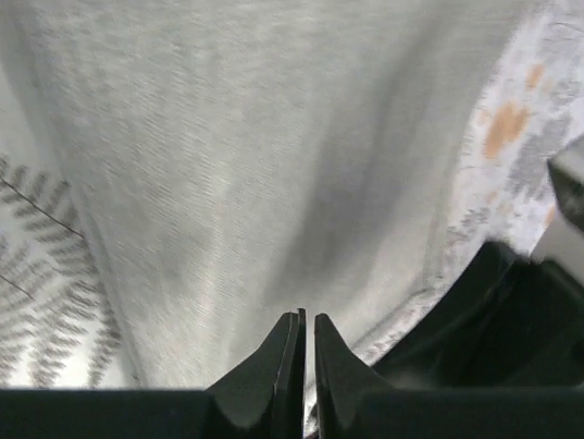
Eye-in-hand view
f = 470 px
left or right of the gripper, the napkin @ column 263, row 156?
left
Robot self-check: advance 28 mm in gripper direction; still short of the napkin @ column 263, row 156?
yes
